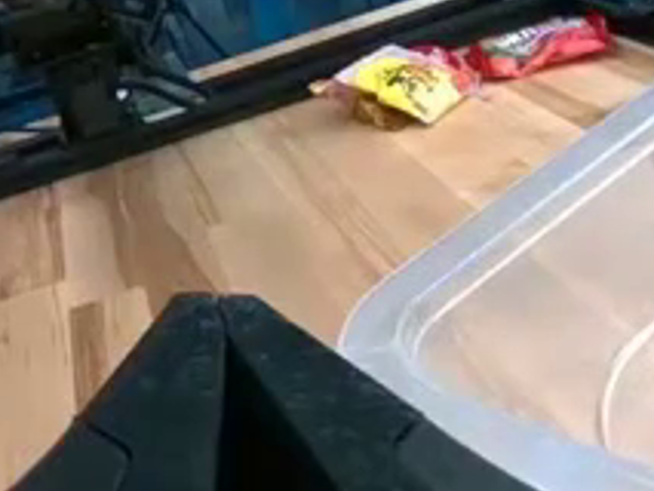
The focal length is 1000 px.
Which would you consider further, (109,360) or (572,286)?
(109,360)

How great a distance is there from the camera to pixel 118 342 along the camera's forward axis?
0.500 meters

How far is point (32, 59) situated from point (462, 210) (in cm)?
35.8

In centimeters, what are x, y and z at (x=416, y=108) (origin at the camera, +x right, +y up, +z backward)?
(5.4, 9.0, -66.5)

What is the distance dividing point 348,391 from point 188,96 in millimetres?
721

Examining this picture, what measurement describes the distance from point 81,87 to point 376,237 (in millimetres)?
307

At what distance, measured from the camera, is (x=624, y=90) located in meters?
0.648

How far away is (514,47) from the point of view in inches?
29.54

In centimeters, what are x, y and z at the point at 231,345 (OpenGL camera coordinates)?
(-0.9, -0.9, -9.0)

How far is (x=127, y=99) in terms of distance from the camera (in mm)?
767

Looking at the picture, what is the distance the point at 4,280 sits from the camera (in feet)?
1.964

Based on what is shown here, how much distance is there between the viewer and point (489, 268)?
21.8 centimetres

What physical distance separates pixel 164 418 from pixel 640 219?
0.655 feet

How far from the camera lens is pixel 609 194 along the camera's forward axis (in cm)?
24.3

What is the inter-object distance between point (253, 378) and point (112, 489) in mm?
23

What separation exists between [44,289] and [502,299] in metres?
0.403

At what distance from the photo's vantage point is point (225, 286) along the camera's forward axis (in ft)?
1.734

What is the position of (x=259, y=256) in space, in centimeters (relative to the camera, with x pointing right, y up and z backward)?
(-3.9, -0.5, -55.3)

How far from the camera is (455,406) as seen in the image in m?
0.181
